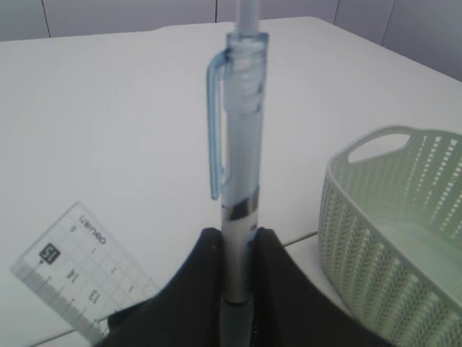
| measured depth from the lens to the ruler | 11.7cm |
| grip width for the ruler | 3.7cm |
